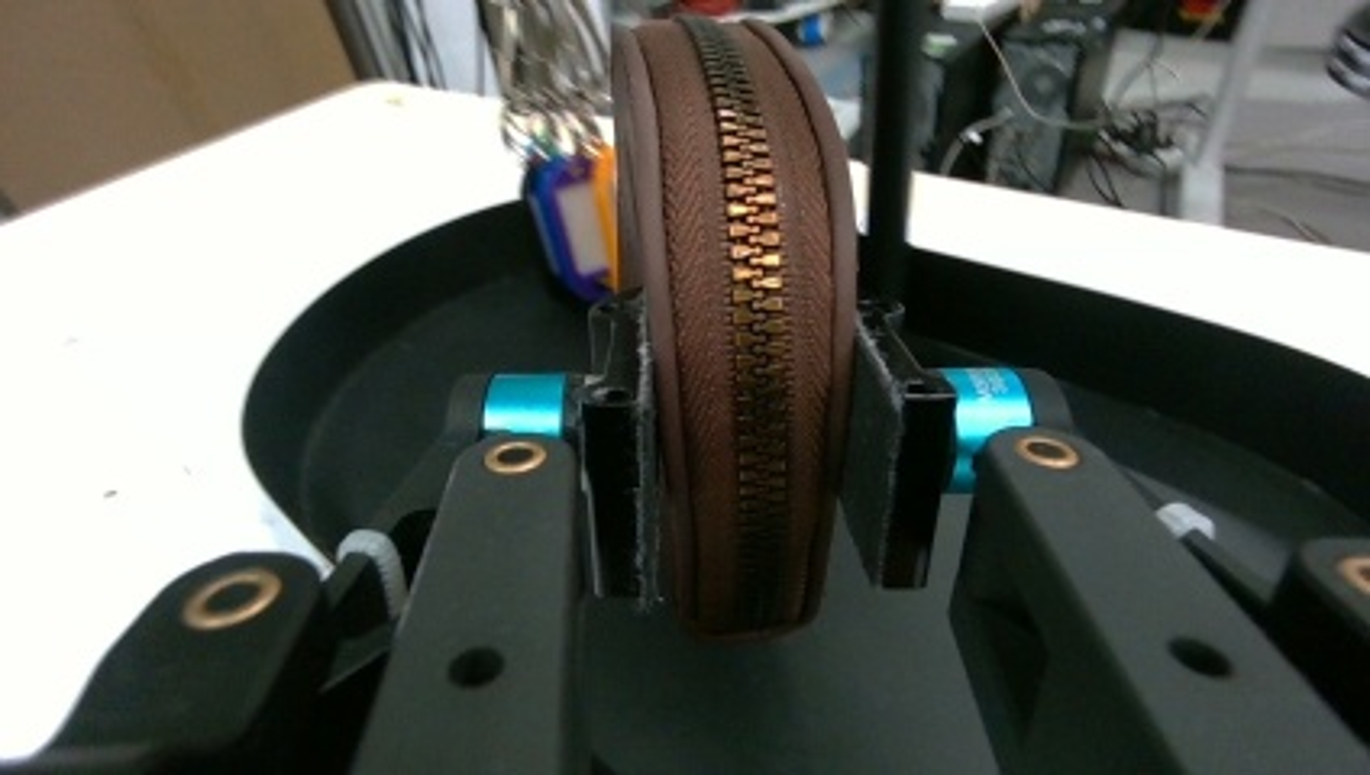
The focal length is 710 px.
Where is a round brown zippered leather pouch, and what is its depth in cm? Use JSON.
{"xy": [735, 185], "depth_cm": 9.0}
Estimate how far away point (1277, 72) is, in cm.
163.8
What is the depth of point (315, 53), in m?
1.551
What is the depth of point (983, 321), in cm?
18.9
